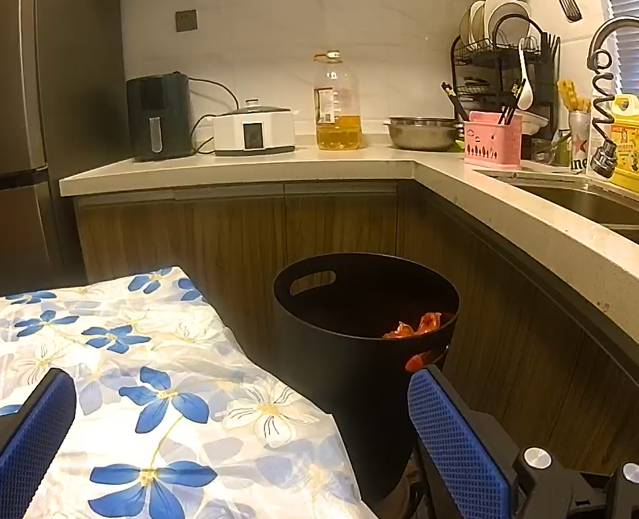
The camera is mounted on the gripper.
the kitchen counter at pixel (474, 200) / pixel (163, 239) distance - 0.82 meters
pixel (94, 118) z distance from camera - 1.17 meters
pixel (345, 324) to pixel (94, 118) dist - 1.14 meters
depth to the kitchen counter at pixel (474, 200) - 0.63 meters
pixel (291, 226) depth (from camera) - 1.08 meters
which farther pixel (345, 324) vs pixel (424, 389) - Pixel (345, 324)
deeper of pixel (315, 225) and pixel (145, 407) - Pixel (315, 225)
estimated depth of pixel (163, 239) - 1.07 meters
